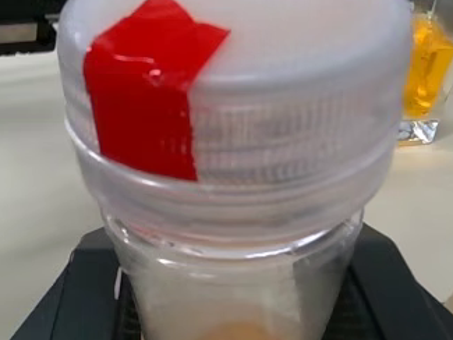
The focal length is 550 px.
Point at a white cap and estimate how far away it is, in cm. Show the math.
Pixel: (293, 181)
Edge pixels: (64, 92), (400, 92)
Size in pixels = 400 - 64 = 336 px
Actual size ~ 3.6 cm
Distance = focal length * actual size / size in pixels = 550 * 3.6 / 336 = 5.9 cm
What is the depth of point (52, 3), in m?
0.20
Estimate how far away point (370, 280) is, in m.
0.07
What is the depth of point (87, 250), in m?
0.07
